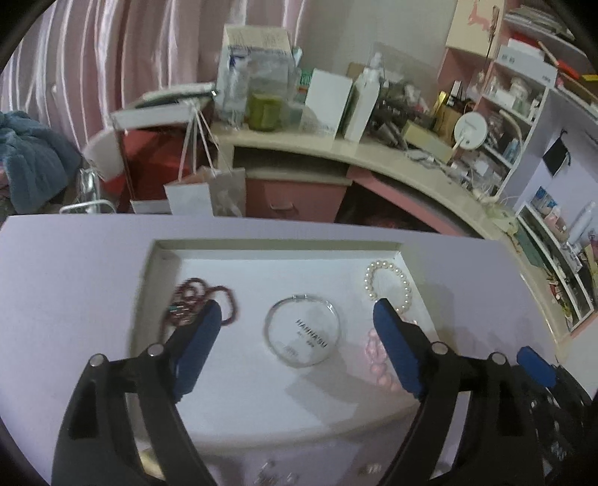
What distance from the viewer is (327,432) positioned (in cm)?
13.9

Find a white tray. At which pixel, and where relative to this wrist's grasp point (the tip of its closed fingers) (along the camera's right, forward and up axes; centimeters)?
[262,423], offset (-2.8, 0.7, -10.4)

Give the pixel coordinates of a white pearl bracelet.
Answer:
(389, 284)

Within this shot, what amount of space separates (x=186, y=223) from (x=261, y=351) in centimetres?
17.9

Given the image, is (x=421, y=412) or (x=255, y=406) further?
(x=255, y=406)

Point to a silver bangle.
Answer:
[303, 333]

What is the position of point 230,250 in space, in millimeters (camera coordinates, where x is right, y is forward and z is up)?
(-71, 234, -6)

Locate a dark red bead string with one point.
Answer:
(194, 299)

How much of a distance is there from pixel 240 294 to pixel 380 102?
2.783 feet

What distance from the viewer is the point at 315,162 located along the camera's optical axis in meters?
0.644

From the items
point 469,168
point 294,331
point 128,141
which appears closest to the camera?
point 294,331

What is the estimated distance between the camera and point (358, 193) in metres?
0.693

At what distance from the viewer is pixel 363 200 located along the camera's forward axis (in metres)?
0.709

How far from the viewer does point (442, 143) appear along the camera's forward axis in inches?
27.34

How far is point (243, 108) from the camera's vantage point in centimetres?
48.4

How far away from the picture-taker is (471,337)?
224 millimetres

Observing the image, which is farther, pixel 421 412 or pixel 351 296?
pixel 351 296

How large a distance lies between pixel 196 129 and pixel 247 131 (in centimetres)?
13.5

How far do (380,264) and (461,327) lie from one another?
148 millimetres

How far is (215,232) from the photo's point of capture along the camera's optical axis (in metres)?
0.262

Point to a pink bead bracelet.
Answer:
(378, 365)

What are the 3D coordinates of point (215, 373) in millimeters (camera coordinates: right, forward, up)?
(-68, 158, -105)
